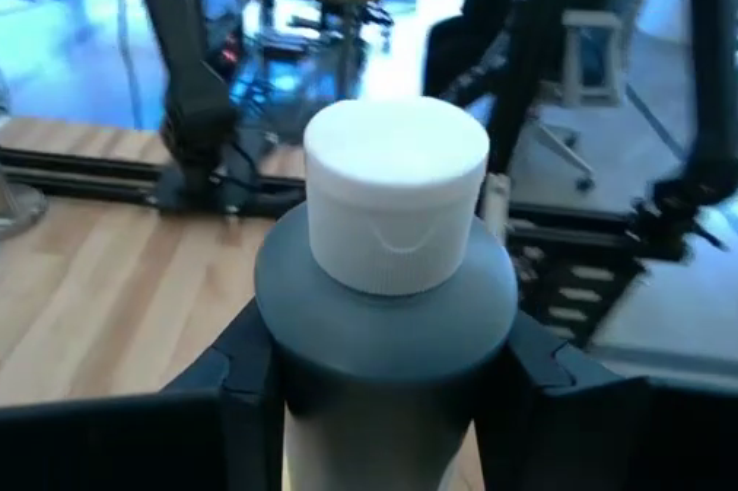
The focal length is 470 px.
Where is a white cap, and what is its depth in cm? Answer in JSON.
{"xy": [395, 149], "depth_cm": 6.9}
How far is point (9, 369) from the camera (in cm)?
45.4
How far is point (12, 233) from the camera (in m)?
0.588
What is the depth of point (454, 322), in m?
0.075
